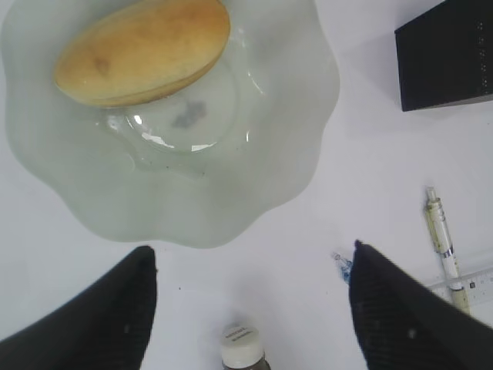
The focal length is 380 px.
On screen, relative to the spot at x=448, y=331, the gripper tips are higher.
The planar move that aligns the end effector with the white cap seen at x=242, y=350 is 1 centimeter left and 15 centimeters down.
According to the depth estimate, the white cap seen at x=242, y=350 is 28 centimeters from the camera.
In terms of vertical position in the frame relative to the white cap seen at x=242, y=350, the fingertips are further up.
